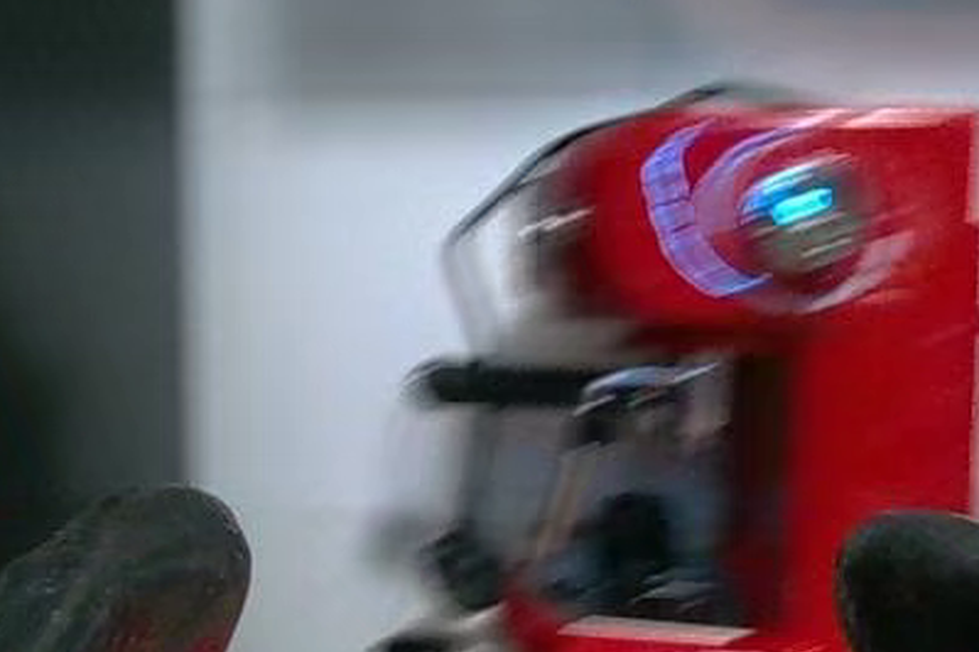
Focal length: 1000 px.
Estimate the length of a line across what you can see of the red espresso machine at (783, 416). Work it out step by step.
Actual size ≈ 27.0 cm
Edge pixels: (434, 396), (972, 428)
Size in pixels = sqrt((972 - 434)^2 + (428 - 396)^2) = 539 px
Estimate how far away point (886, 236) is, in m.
0.432
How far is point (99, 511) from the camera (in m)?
0.086
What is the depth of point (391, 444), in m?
0.668
